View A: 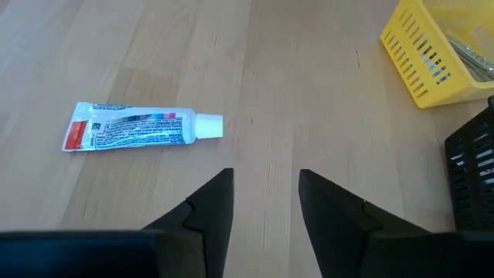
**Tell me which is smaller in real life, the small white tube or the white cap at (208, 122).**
The white cap

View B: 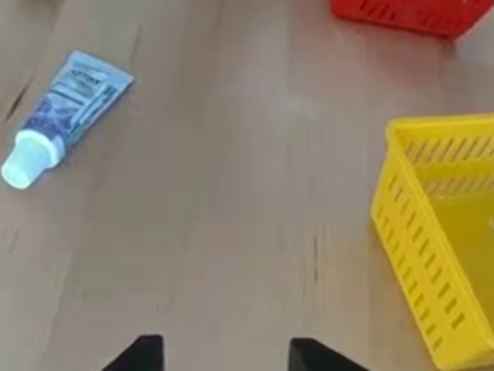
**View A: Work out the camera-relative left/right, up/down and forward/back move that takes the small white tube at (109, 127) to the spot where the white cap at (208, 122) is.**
Right 6.5 centimeters, up 0.4 centimeters and forward 0.9 centimeters

